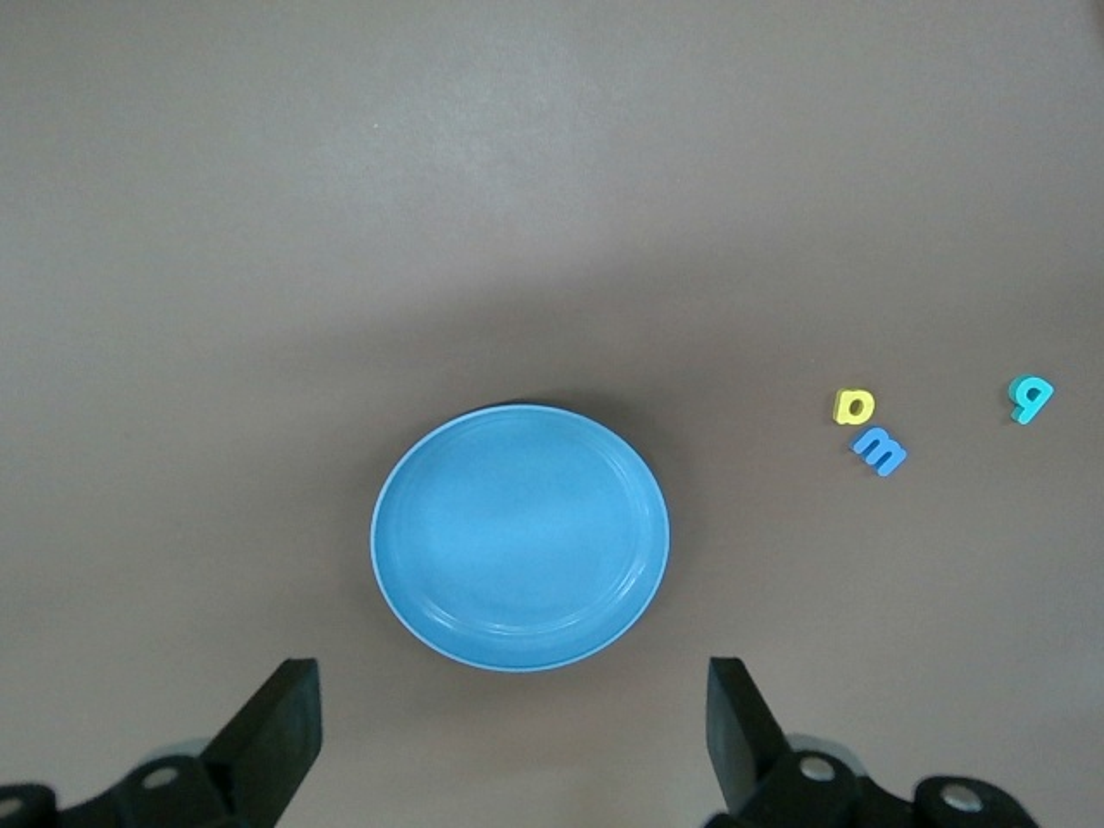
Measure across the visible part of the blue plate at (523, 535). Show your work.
Real size: about 19.7 cm
Opposite edges: (371, 537), (668, 537)
Size in pixels = 668 - 371 = 297 px
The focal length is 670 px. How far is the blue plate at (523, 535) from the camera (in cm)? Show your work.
Distance from the camera = focal length * real size / size in pixels = 670 * 19.7 / 297 = 44.4 cm
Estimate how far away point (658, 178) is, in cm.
40.4
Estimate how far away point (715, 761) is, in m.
0.141
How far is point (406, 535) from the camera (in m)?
0.452
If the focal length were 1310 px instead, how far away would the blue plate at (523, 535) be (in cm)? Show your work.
Distance from the camera = focal length * real size / size in pixels = 1310 * 19.7 / 297 = 86.9 cm
